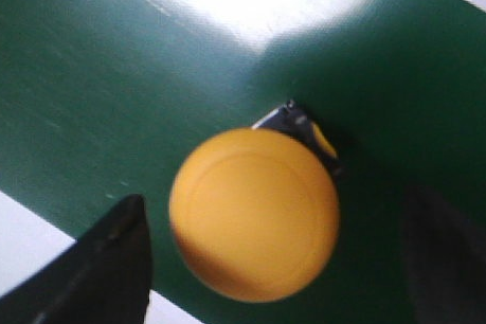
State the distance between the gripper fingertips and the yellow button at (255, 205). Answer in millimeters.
8 mm.
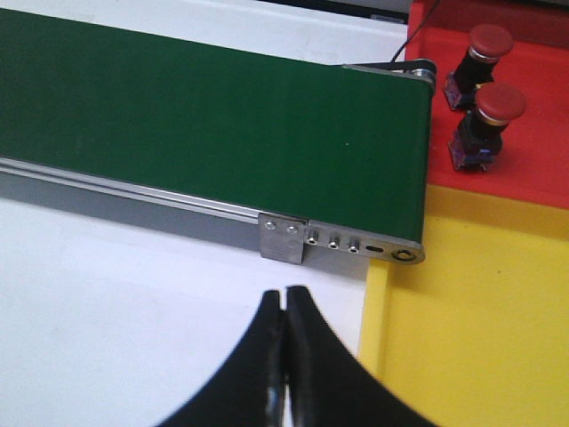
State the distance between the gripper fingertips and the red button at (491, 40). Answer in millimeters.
363 mm.
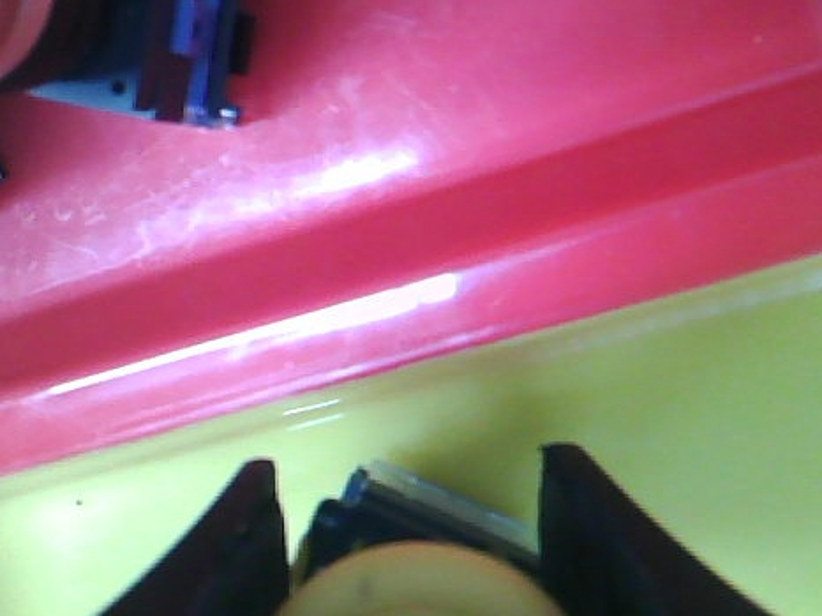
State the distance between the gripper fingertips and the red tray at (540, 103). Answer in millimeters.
75 mm.
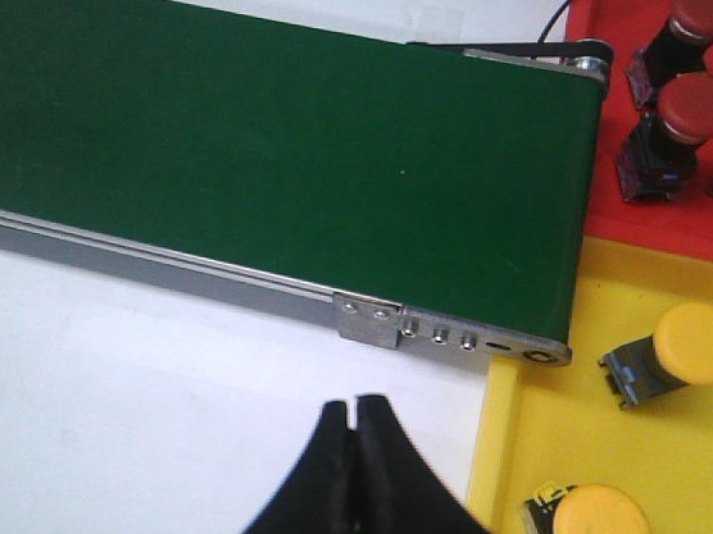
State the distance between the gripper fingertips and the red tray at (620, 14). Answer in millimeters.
431 mm.
